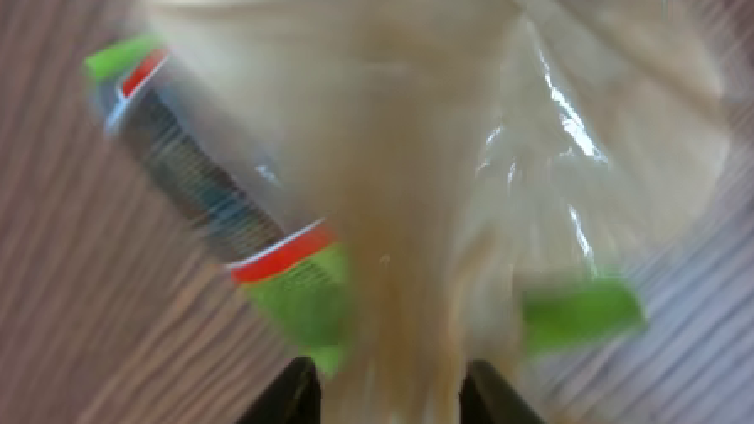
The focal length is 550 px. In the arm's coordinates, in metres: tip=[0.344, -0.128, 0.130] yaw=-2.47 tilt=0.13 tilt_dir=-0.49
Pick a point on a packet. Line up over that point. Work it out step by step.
Packet: at (426, 106)
Going straight down, the gripper lands at: (405, 177)
Offset right in the image ≈ 0.008 m
Offset up in the image ≈ 0.028 m
Image right, in the arm's axes = (cos(yaw), sin(yaw)) = (cos(-2.47), sin(-2.47)) = (-0.783, -0.622)
Image up, in the arm's axes = (-sin(yaw), cos(yaw)) = (0.622, -0.783)
Move = offset right * image right + offset up * image up = 0.008 * (-0.783, -0.622) + 0.028 * (0.622, -0.783) = (0.011, -0.027) m
Target = tip + move = (0.344, -0.128) + (0.011, -0.027) = (0.355, -0.155) m
Distance to move = sqrt(0.011^2 + (-0.027)^2) = 0.029 m
Already lined up (within 0.02 m)? 0.029 >= 0.02, so no
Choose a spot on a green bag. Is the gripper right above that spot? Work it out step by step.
Green bag: at (295, 291)
Going straight down, the gripper lands at: (405, 177)
Offset right in the image ≈ -0.047 m
Offset up in the image ≈ -0.052 m
Image right, in the arm's axes = (cos(yaw), sin(yaw)) = (cos(-2.47), sin(-2.47)) = (-0.783, -0.622)
Image up, in the arm's axes = (-sin(yaw), cos(yaw)) = (0.622, -0.783)
Move = offset right * image right + offset up * image up = -0.047 * (-0.783, -0.622) + (-0.052) * (0.622, -0.783) = (0.004, 0.070) m
Target = tip + move = (0.344, -0.128) + (0.004, 0.070) = (0.348, -0.058) m
Distance to move = sqrt(0.004^2 + 0.070^2) = 0.070 m
Lined up (within 0.02 m)? 0.070 >= 0.02, so no
